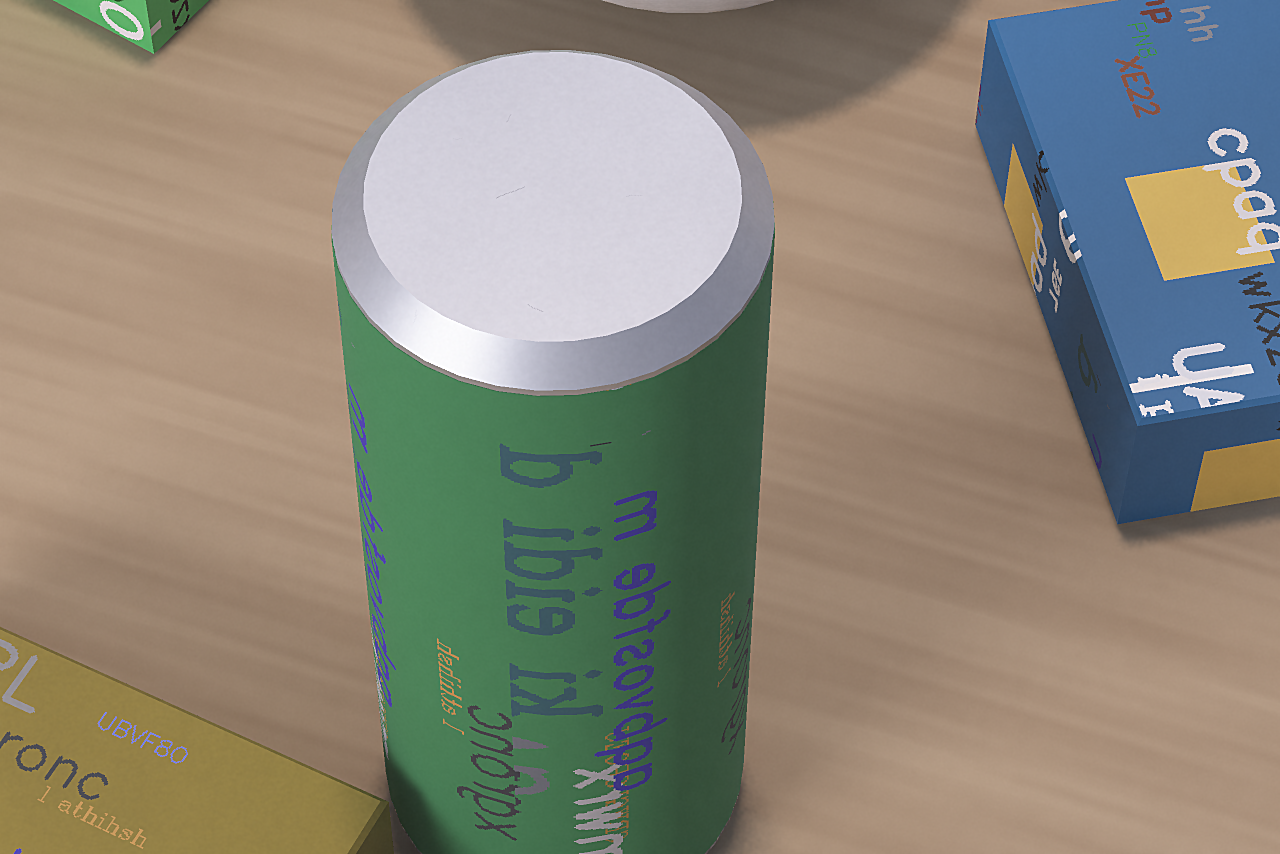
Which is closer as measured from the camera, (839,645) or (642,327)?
(642,327)

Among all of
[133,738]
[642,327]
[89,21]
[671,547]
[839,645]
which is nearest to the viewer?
[642,327]

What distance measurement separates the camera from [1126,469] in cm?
53.7

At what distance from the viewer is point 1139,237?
54.7 cm

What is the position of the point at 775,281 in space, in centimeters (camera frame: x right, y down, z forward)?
(2.2, -2.4, 57.7)

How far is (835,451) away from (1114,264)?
53 mm

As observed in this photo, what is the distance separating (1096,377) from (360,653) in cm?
12.3

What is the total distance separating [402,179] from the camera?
41.4 centimetres

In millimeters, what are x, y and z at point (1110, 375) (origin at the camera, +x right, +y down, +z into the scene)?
(73, -8, 537)

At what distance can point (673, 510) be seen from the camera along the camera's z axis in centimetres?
42.8

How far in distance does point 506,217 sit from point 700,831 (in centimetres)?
12.4

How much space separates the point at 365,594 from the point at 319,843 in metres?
0.066

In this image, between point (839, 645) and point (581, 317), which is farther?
point (839, 645)

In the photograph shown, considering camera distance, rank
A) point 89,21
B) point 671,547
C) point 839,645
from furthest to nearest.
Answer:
1. point 89,21
2. point 839,645
3. point 671,547

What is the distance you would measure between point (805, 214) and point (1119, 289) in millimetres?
66

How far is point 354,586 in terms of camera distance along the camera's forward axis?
54.1 centimetres

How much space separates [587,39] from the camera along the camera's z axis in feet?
1.998

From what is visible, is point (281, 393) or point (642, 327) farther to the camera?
point (281, 393)

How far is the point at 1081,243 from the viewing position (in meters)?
0.547

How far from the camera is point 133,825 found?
0.483 metres

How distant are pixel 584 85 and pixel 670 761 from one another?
0.337ft

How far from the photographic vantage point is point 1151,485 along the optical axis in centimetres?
54.0

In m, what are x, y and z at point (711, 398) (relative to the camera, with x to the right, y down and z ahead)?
(0.009, -0.003, 0.415)
